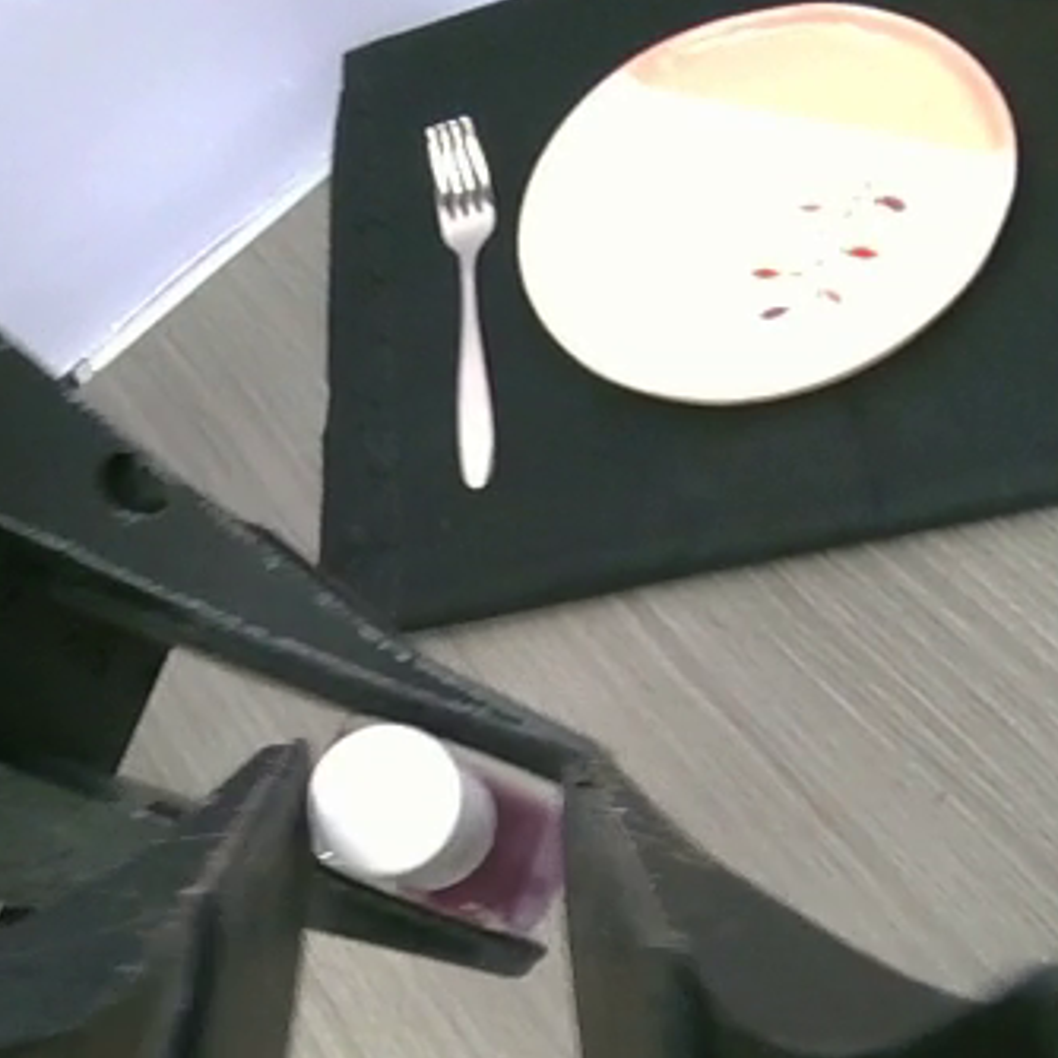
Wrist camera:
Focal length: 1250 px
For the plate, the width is 20.8 centimeters.
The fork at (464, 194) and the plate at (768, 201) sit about 14.8 centimeters from each other.
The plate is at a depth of 53.3 centimeters.
